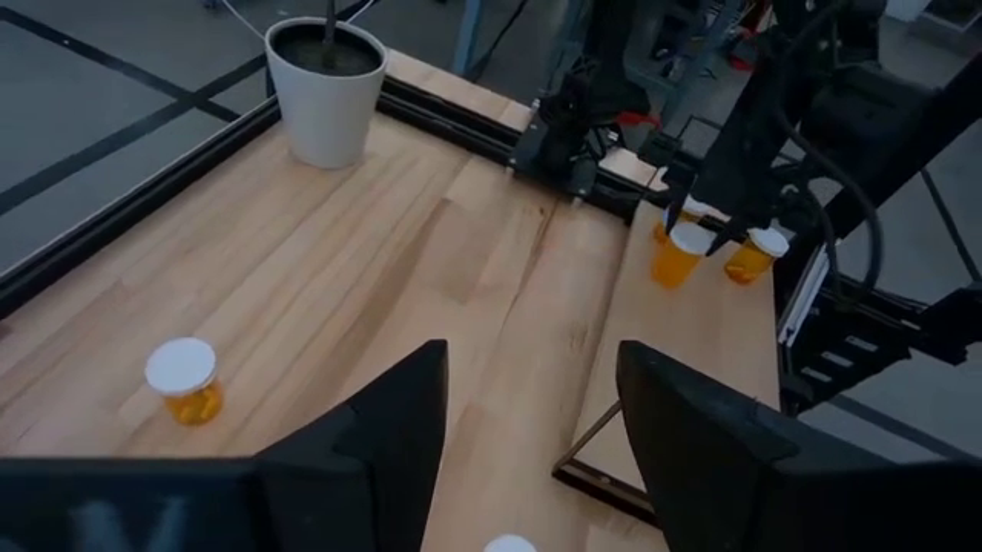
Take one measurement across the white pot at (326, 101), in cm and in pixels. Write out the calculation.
Real size ≈ 11.3 cm
Edge pixels: (273, 80), (374, 105)
Apparent size = √((374 - 273)² + (105 - 80)²) = 104 px
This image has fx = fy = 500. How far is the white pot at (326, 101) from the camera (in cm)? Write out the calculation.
Depth = focal length · real size / apparent size = 500 · 11.3 / 104 = 54.3 cm
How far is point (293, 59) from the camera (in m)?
0.57
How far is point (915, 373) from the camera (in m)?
2.03
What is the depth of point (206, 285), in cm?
48.6
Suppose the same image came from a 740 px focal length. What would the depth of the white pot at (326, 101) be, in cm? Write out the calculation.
Depth = focal length · real size / apparent size = 740 · 11.3 / 104 = 80.4 cm
